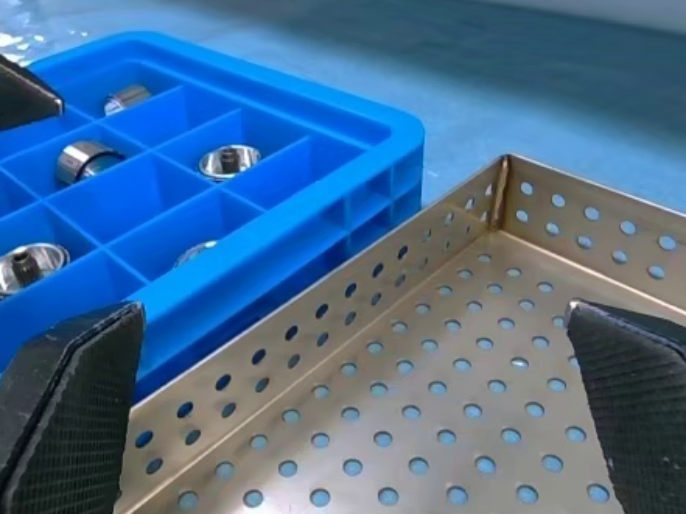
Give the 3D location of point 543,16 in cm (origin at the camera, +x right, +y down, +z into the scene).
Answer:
(16.3, -19.7, 51.9)

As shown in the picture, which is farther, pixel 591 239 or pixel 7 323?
pixel 591 239

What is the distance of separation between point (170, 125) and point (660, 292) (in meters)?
0.255

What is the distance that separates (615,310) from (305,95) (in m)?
0.223

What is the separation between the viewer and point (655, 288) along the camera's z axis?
0.255m

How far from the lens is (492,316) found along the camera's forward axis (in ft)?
0.808

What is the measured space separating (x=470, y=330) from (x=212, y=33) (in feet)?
1.336

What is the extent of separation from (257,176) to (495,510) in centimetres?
16.5

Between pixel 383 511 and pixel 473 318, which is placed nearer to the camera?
pixel 383 511

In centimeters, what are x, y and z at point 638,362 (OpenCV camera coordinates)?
(4.0, 1.4, 8.8)

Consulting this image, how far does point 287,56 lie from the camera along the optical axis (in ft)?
1.579

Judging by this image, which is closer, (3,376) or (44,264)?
(3,376)

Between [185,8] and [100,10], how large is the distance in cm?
9.7

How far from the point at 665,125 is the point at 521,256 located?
0.506 ft

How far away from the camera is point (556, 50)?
1.505 ft

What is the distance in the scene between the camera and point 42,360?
7.2 centimetres

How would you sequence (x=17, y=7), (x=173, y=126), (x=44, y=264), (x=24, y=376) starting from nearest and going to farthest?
(x=24, y=376) → (x=44, y=264) → (x=173, y=126) → (x=17, y=7)

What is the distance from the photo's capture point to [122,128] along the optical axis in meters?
0.323

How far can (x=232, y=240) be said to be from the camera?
203 millimetres

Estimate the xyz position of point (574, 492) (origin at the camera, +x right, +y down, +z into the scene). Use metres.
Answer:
(0.068, 0.070, 0.189)

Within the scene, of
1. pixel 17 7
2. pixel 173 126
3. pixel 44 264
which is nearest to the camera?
pixel 44 264

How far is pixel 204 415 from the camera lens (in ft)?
0.639

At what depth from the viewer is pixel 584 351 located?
102 mm
